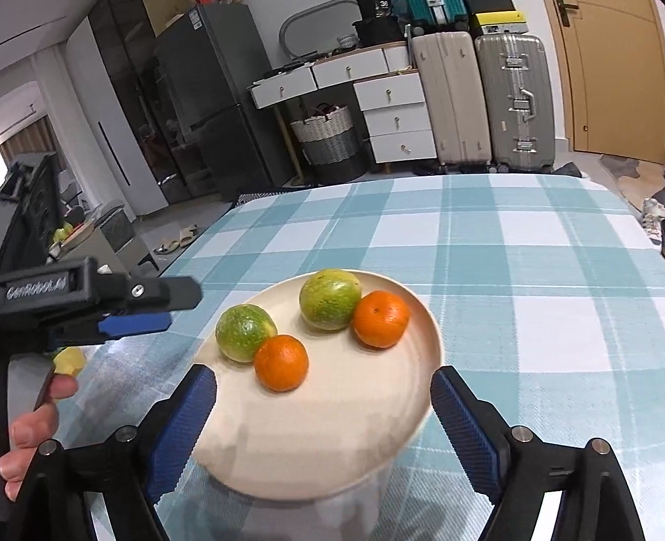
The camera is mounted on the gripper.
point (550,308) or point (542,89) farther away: point (542,89)
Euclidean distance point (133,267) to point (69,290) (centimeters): 168
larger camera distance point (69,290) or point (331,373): point (331,373)
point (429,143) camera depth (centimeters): 147
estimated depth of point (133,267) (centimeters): 145
